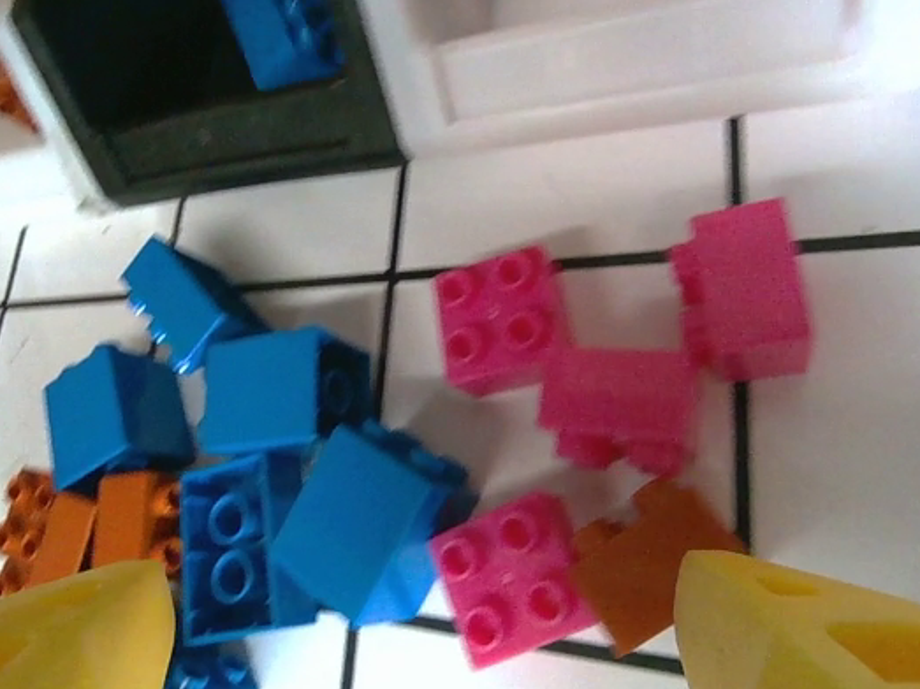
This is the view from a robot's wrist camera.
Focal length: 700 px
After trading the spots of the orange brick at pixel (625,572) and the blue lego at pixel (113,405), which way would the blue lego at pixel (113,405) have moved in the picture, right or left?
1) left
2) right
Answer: 2
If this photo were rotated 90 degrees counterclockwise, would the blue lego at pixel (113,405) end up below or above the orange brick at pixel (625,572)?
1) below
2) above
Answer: 1
